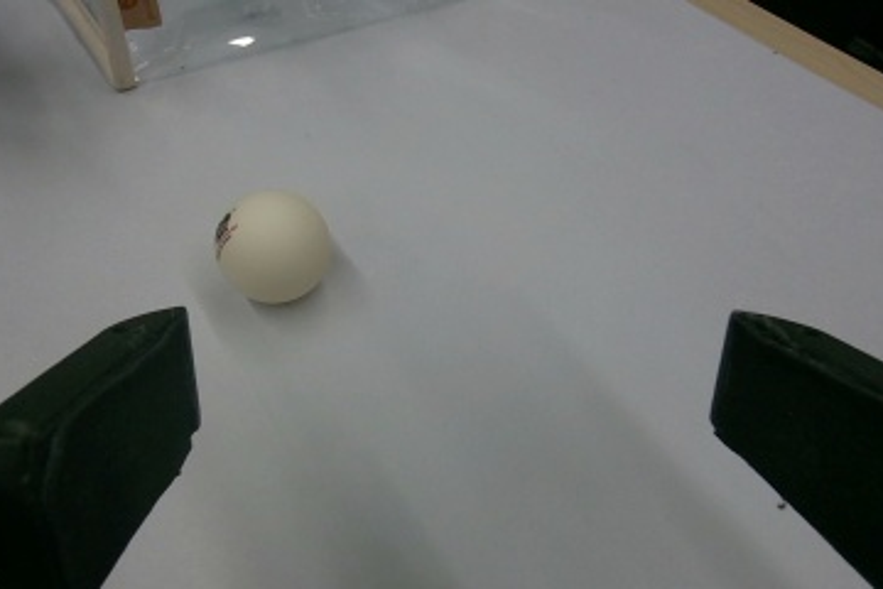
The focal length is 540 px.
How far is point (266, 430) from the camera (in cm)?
16.9
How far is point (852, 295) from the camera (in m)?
0.221
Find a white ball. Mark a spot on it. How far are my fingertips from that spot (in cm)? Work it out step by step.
Where the fingertips would meet: pixel (450, 324), depth ≈ 11.2 cm
White ball: pixel (273, 234), depth ≈ 17.1 cm
Forward = object depth - fingertip depth = 17.1 - 11.2 = 5.9 cm
Right of the fingertips ≈ -5.2 cm
Down from the fingertips ≈ -2.6 cm
Straight-line distance = √(forward² + right² + down²) = √(5.9² + (-5.2)² + (-2.6)²) = 8.3 cm
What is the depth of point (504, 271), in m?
0.214
